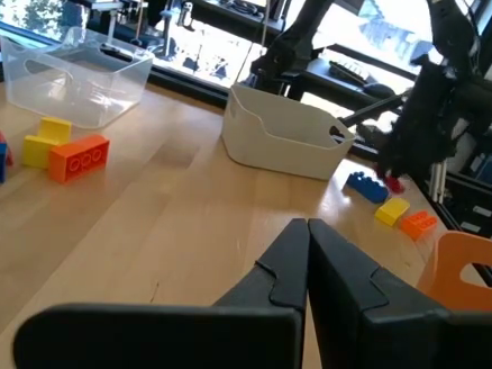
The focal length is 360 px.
Prompt: To guide a person at the camera from the orange block at pixel (78,156) to the yellow block at pixel (394,207), do I say go left or right?
Response: right

Prompt: Between the orange block at pixel (78,156) and the yellow block at pixel (394,207), which has the larger pixel column number, counting from the image's left edge: the orange block at pixel (78,156) or the yellow block at pixel (394,207)?
Response: the yellow block

